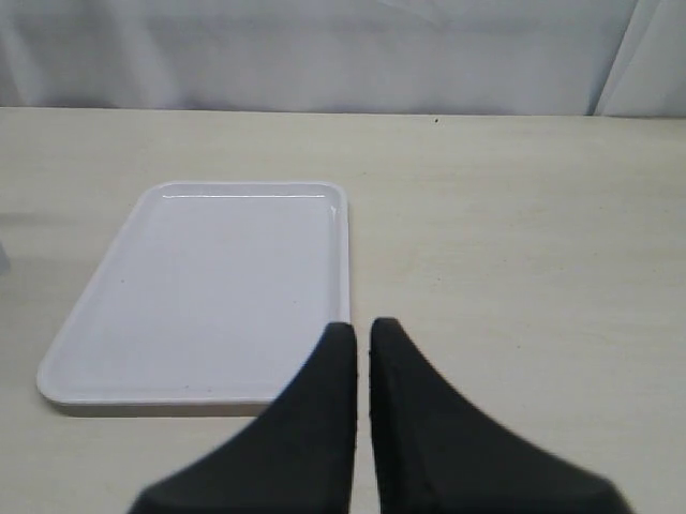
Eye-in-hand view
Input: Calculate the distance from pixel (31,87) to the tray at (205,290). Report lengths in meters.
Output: about 0.511 m
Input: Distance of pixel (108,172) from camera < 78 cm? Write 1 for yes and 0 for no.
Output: 1
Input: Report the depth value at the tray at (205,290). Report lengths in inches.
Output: about 16.7 in
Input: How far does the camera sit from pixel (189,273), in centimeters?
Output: about 44.1 cm
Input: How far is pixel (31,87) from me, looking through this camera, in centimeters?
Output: about 73.7 cm
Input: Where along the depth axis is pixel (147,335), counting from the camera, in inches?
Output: about 15.0 in
